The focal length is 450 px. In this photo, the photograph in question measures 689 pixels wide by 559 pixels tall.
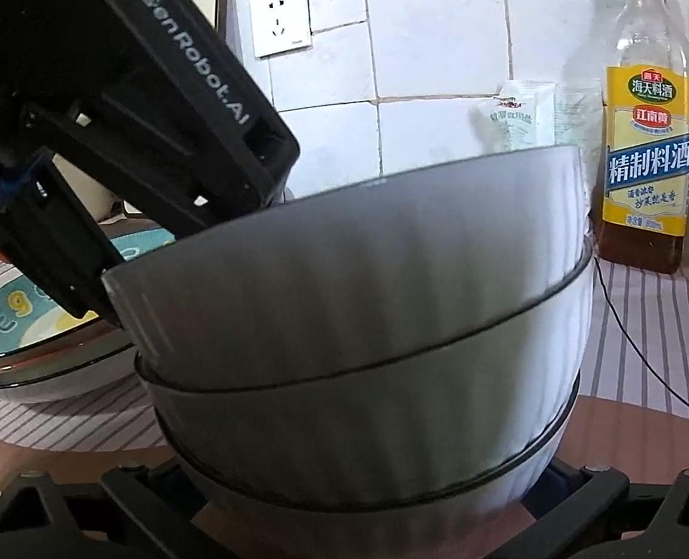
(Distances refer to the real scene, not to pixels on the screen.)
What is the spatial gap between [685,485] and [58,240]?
17.3 centimetres

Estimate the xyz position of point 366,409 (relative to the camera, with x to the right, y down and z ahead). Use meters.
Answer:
(0.003, 0.017, 0.058)

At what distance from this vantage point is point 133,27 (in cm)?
6.0

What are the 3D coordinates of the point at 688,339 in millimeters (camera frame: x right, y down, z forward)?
(196, 27, 201)

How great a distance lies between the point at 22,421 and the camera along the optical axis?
0.188 metres

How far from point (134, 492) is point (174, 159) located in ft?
0.211

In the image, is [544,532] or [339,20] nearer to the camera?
[544,532]

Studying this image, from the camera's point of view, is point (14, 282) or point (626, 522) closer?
point (626, 522)

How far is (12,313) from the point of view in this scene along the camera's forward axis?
265mm

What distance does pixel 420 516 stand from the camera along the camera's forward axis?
67 mm

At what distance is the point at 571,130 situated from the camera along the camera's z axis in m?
0.342

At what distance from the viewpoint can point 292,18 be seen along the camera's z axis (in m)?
0.467

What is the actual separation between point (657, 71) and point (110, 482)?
1.233 ft

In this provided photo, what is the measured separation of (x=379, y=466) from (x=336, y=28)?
19.67 inches

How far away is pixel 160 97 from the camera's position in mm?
71

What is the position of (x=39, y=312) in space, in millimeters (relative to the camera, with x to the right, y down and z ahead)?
(-224, 16, 277)

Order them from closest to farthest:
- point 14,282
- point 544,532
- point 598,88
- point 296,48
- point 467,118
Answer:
1. point 544,532
2. point 14,282
3. point 598,88
4. point 467,118
5. point 296,48

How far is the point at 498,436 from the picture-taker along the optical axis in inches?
2.58

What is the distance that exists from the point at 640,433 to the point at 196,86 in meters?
0.186

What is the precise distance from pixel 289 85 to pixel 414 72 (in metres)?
0.165

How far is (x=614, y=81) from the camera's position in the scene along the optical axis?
269 millimetres

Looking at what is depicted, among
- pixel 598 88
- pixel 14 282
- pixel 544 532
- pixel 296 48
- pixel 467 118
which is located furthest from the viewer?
pixel 296 48

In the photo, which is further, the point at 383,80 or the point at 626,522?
the point at 383,80
